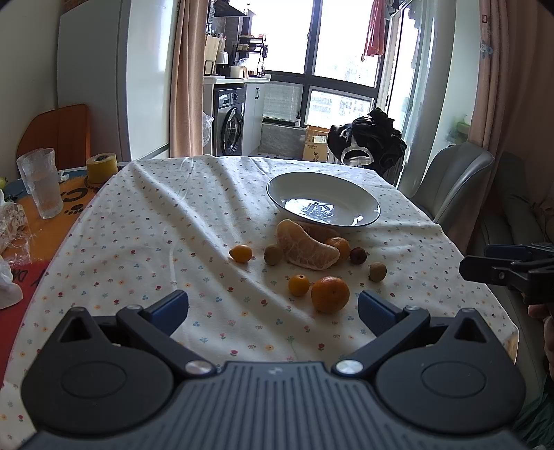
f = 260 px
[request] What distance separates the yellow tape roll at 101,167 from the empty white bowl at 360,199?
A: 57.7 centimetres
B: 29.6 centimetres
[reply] A: 57.7 centimetres
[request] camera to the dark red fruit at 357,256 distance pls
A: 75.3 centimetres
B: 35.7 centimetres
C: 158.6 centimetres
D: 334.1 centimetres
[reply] B: 35.7 centimetres
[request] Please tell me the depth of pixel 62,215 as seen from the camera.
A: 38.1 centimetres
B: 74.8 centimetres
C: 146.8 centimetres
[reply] A: 38.1 centimetres
